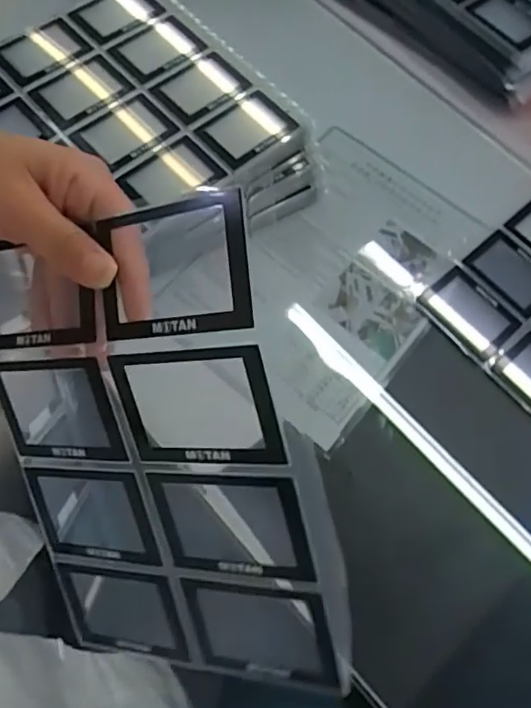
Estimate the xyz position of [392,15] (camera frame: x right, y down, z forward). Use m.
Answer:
(0.153, -0.407, 0.668)

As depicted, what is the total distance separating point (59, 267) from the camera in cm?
28.4

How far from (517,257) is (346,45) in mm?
373

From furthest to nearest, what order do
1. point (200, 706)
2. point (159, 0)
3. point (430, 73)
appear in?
1. point (200, 706)
2. point (430, 73)
3. point (159, 0)

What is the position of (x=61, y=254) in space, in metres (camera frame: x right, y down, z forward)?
(-0.100, -0.049, 0.279)

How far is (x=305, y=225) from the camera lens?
573 millimetres

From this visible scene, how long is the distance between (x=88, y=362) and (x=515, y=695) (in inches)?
52.84

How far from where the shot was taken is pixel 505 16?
0.634 meters

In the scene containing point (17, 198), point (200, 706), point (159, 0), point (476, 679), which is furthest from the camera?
point (476, 679)

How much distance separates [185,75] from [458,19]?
12.59 inches

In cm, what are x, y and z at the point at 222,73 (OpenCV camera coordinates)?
(-4.4, -28.4, 56.6)

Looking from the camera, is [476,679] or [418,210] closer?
[418,210]

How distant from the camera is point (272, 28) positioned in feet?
2.534

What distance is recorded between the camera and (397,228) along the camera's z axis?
0.591m

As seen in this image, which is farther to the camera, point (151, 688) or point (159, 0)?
point (159, 0)

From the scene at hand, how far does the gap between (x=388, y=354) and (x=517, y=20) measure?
0.427 m

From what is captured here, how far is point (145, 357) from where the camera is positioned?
27.8 centimetres

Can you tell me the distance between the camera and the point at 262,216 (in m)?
0.558

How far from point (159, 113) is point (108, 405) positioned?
0.354 m

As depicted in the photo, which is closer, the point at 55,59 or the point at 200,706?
the point at 55,59

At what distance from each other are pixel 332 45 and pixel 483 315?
0.430m

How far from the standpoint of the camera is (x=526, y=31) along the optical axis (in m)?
0.639

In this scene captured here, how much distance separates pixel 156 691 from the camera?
538mm
